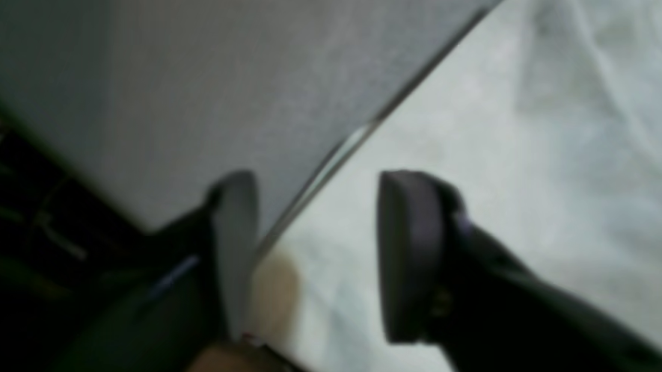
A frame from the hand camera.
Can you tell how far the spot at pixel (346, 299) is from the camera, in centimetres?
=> I'd say 16.6 centimetres.
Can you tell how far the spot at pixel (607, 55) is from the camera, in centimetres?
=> I'd say 19.4 centimetres.
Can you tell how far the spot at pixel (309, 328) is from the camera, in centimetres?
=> I'd say 16.2 centimetres.
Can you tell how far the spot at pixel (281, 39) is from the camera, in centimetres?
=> I'd say 16.8 centimetres.
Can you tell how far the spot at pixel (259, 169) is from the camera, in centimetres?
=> I'd say 16.3 centimetres.
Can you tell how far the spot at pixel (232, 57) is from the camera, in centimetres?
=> I'd say 16.4 centimetres.
